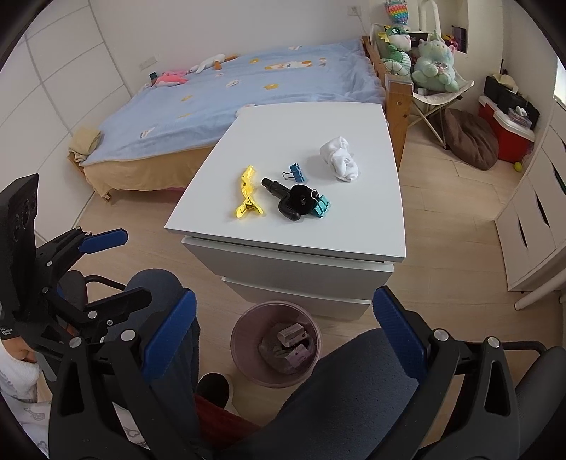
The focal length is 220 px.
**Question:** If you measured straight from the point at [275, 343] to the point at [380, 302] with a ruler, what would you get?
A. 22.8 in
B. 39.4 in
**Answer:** A

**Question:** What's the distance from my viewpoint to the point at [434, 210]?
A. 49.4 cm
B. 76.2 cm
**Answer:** B

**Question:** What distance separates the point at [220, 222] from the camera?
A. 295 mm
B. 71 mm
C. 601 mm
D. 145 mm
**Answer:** A

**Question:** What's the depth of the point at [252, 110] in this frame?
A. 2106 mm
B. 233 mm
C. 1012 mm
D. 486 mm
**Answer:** D

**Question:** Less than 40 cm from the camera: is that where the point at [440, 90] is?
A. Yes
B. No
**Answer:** B

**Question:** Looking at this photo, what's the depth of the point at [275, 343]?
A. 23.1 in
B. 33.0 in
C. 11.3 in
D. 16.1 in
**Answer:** A

